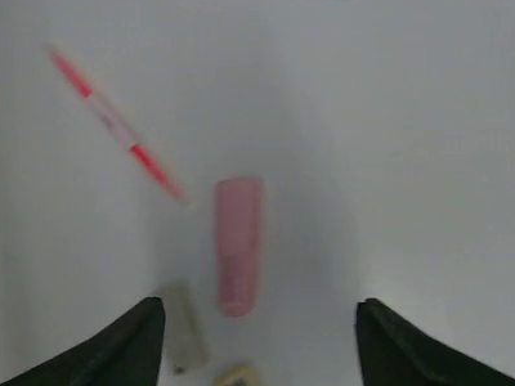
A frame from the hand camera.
range to the pink stick (metres) ... 0.31
physical length of the pink stick (metres) ... 0.09
grip width for the pink stick (metres) ... 0.03
